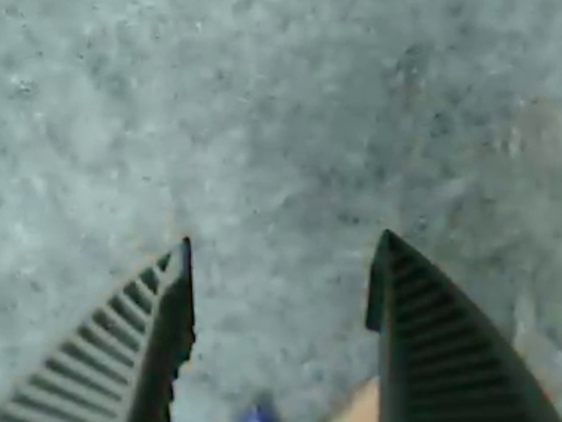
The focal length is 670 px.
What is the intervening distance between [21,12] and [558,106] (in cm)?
15.3

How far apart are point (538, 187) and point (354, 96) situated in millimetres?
57

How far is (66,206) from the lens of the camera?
0.623 ft

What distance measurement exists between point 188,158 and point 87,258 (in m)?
0.040

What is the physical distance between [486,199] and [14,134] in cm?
13.4

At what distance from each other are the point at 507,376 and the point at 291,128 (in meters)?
0.108

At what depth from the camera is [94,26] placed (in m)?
0.189

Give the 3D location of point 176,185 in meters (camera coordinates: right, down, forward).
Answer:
(-0.030, -0.007, 0.189)

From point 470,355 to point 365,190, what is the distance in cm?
9.4

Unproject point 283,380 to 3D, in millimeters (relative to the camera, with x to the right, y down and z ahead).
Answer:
(1, 48, 190)

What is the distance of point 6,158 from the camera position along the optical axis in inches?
7.47

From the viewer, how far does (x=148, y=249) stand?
0.623 feet

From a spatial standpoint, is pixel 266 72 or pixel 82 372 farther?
pixel 266 72

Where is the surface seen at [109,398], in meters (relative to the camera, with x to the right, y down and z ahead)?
(-0.023, 0.025, 0.089)

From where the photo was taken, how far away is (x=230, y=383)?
0.190 m

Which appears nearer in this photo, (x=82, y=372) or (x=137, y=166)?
(x=82, y=372)

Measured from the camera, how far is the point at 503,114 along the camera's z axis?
18.8 cm

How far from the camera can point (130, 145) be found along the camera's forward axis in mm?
189

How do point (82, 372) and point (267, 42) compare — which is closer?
point (82, 372)

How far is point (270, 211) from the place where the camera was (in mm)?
189

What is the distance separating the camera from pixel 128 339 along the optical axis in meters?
0.100
